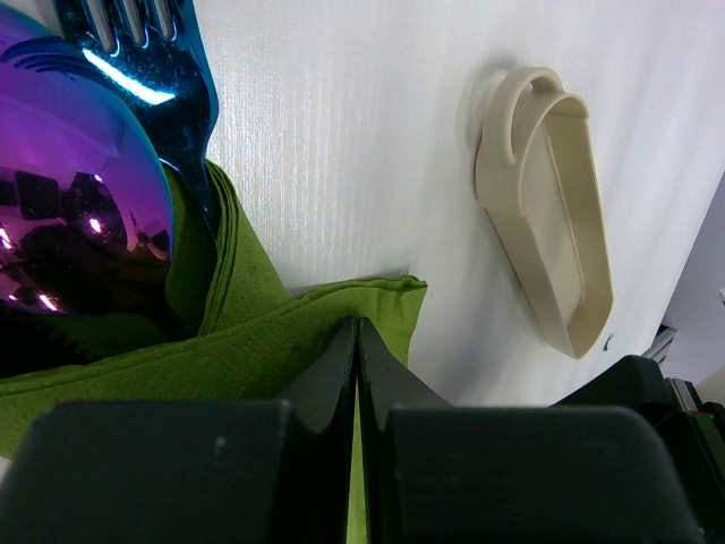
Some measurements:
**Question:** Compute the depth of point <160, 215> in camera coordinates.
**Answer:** About 8.5 cm.

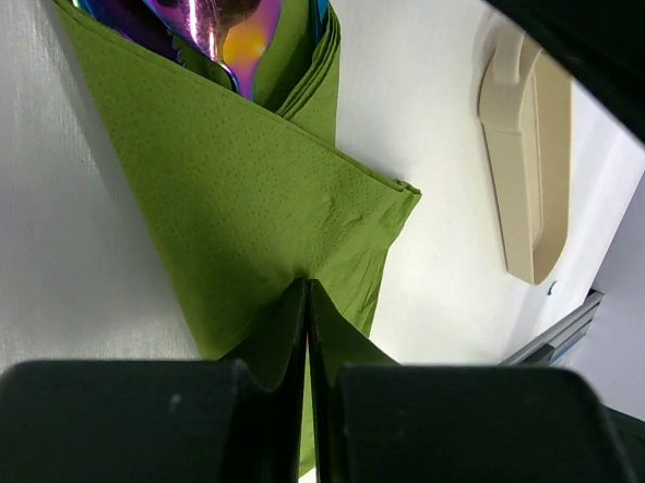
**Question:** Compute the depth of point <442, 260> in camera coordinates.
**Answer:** About 23.4 cm.

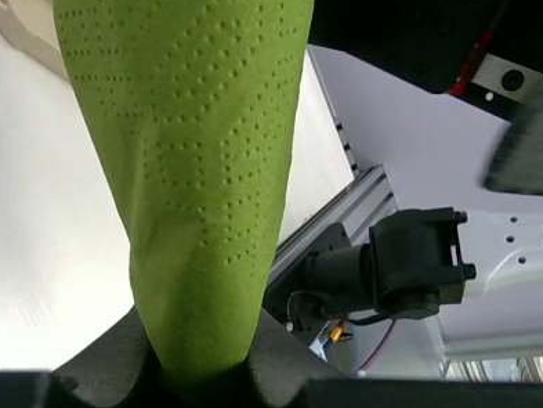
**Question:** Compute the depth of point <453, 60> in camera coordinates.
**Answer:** About 16.8 cm.

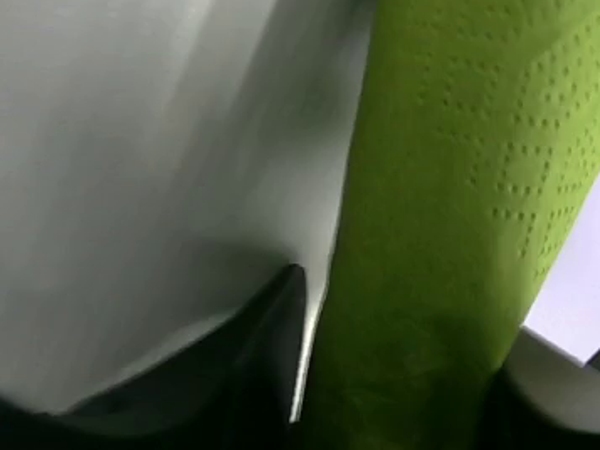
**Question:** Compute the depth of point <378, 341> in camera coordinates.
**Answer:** About 9.4 cm.

